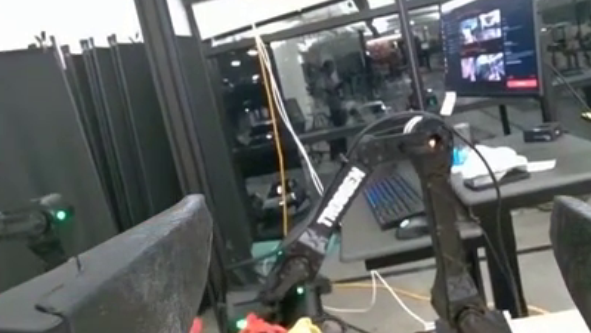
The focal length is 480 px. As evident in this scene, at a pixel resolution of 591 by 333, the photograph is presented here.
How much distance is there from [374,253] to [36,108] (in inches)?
74.45

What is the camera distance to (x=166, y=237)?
0.087 meters

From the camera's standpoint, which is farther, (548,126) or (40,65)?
(40,65)

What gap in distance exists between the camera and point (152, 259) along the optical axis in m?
0.083

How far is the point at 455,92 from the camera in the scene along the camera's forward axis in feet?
4.881

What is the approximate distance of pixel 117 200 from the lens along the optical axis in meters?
2.700

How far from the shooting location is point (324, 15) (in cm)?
342.4

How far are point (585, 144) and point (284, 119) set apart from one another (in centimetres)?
244.2

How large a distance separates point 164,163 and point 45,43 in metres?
0.901

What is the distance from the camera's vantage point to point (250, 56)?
11.590ft

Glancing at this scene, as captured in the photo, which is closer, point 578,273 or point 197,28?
point 578,273

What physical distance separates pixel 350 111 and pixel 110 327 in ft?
11.527

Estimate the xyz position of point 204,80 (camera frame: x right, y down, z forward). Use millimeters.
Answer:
(-633, -613, 3422)

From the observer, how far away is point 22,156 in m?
2.272

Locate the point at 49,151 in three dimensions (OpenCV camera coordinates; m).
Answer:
(-1.154, -0.076, 2.372)

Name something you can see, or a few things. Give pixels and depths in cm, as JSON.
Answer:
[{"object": "monitor", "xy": [494, 31], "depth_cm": 120.9}]

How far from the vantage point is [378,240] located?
47.84 inches

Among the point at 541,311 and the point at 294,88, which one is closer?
the point at 541,311
